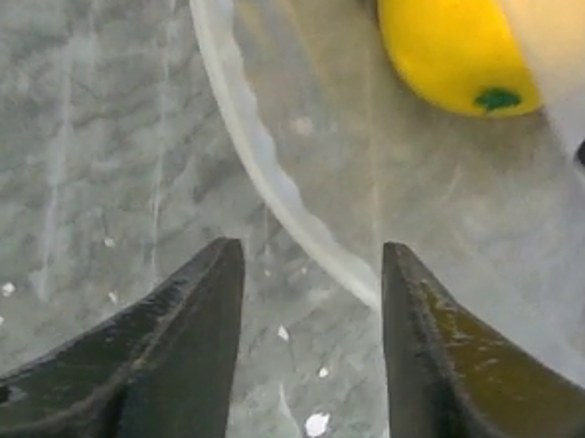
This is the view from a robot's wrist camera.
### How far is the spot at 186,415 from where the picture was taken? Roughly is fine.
Approximately 11 cm.

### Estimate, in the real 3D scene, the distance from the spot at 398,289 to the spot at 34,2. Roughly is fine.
That's roughly 16 cm.

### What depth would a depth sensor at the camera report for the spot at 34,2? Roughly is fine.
About 22 cm.

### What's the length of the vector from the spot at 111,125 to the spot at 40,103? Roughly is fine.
Close to 2 cm.

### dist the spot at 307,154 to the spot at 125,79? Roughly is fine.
I'd say 6 cm.

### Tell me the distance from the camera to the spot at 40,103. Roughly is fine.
22 cm or so.

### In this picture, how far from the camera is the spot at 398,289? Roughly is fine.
Estimated at 12 cm.

